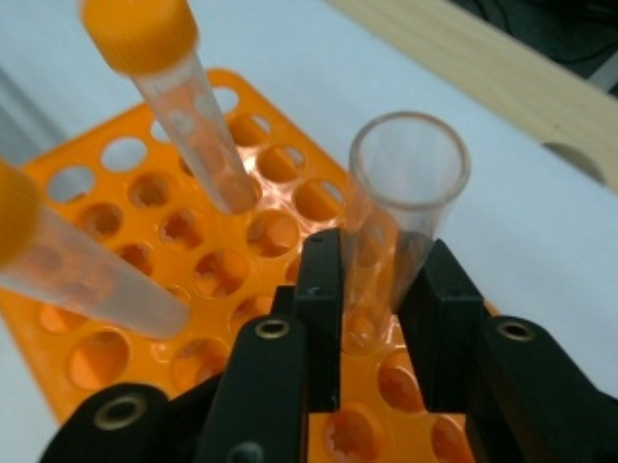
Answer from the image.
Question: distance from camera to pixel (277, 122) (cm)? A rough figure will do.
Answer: 18

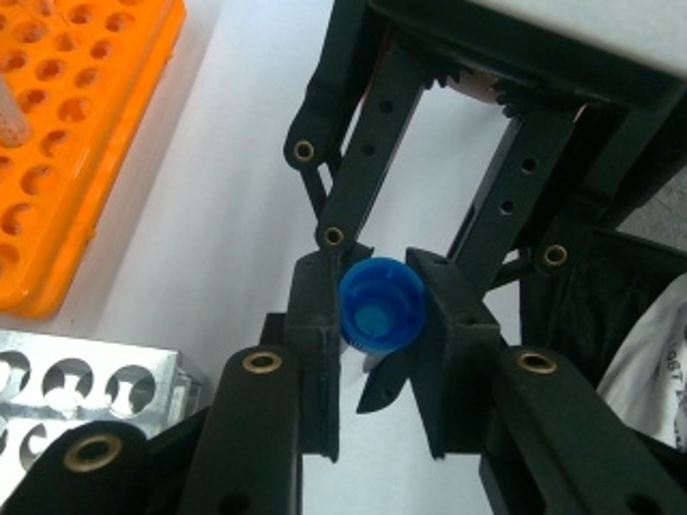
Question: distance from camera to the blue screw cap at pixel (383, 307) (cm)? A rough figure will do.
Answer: 9

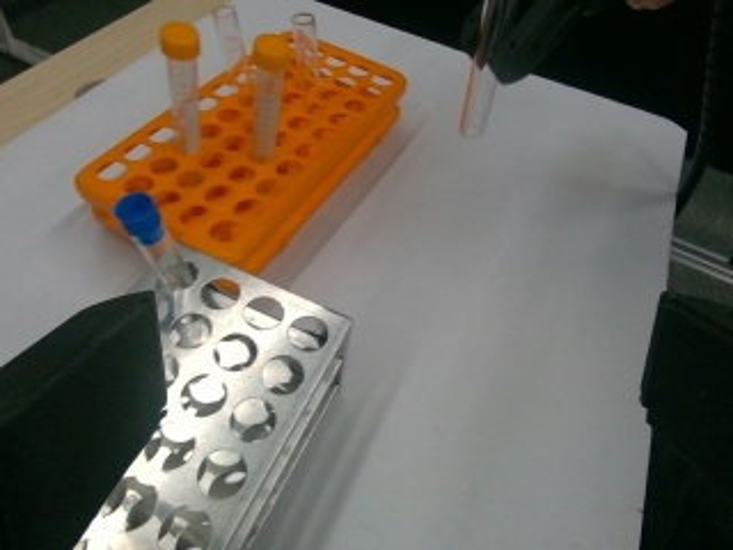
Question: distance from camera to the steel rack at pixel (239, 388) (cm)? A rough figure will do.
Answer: 21

